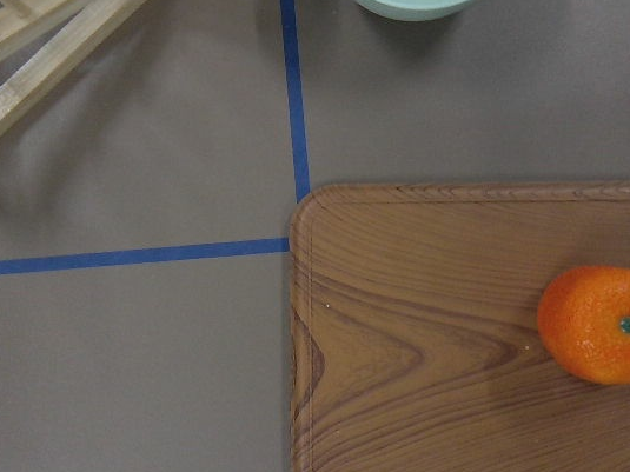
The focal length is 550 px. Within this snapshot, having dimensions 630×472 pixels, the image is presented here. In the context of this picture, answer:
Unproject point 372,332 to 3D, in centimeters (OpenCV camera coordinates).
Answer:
(3.8, 6.3, 36.0)

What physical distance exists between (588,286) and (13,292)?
0.365m

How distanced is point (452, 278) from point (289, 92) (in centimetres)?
16.9

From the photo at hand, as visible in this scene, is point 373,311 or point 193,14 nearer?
point 373,311

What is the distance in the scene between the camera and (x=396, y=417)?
356 millimetres

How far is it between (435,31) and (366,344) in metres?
0.222

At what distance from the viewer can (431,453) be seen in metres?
0.354

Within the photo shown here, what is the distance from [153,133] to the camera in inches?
14.91

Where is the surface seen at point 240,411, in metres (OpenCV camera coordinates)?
(-0.049, 0.116, 0.362)

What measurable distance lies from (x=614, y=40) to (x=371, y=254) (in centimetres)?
22.8

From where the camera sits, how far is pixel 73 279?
369mm

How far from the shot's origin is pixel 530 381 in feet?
1.174

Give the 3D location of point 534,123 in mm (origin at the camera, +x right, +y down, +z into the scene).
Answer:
(150, -78, 382)

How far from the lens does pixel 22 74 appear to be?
1.116 ft

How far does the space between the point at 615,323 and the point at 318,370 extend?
17.5 centimetres

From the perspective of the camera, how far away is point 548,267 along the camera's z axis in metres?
0.364

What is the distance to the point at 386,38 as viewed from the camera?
38.7 centimetres

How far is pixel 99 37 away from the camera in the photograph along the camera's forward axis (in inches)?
13.89

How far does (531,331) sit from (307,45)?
24.5cm
